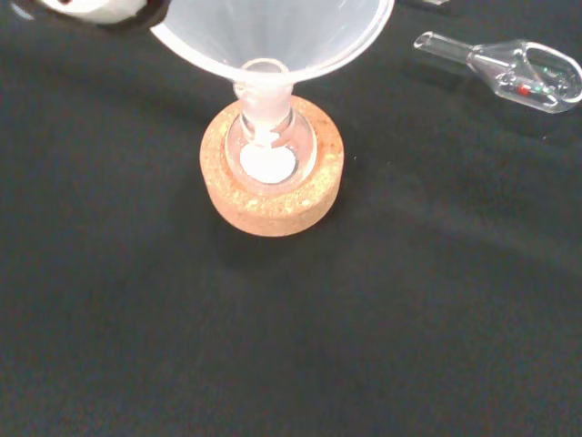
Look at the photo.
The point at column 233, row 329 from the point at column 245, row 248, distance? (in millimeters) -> Around 46 mm.
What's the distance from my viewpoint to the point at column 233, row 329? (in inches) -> Around 11.6 in.
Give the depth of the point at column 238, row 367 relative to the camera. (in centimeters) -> Around 28.6 cm.
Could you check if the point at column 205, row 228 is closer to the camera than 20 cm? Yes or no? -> No.
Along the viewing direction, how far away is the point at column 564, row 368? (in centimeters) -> Around 29.0 cm.
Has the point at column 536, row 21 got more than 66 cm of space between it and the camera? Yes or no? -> No.
